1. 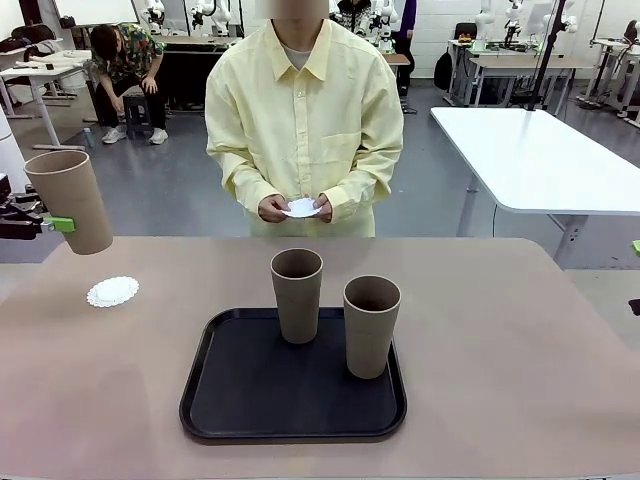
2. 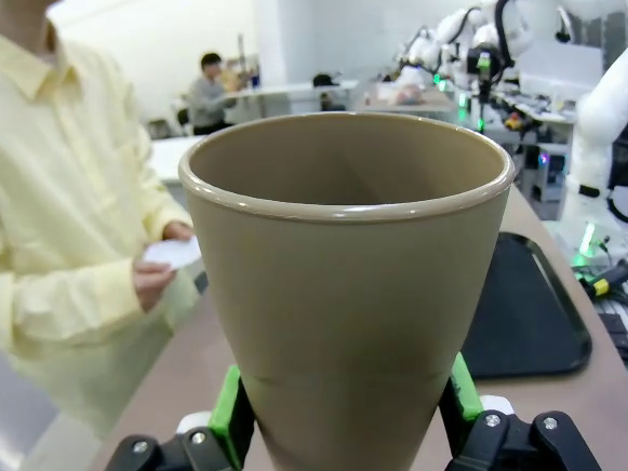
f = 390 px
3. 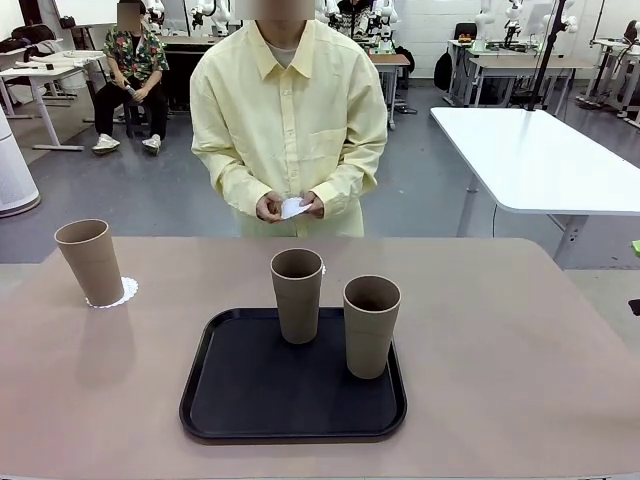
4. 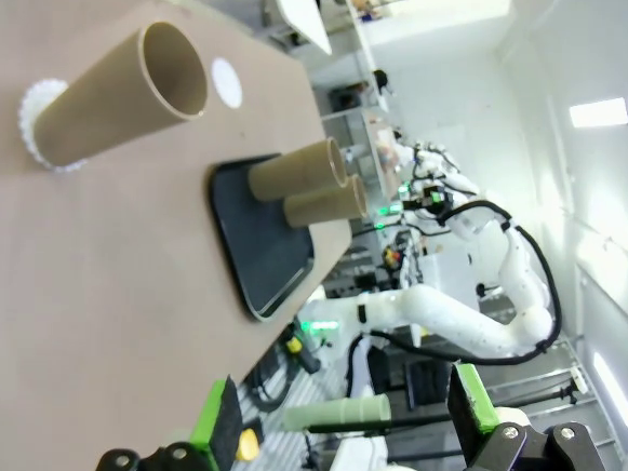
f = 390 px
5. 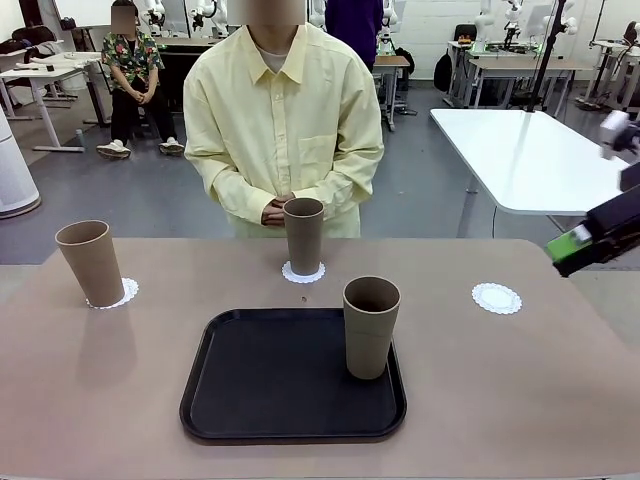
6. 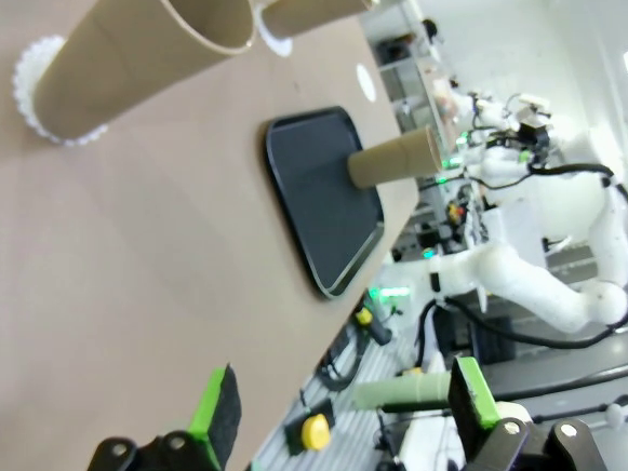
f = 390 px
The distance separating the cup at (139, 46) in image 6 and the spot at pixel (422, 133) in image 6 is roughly 53 cm.
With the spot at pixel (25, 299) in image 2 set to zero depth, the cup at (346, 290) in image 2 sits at -37 cm.
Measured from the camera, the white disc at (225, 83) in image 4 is 68 cm away.
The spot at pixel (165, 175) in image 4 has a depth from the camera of 48 cm.
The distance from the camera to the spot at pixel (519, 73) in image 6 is 410 cm.
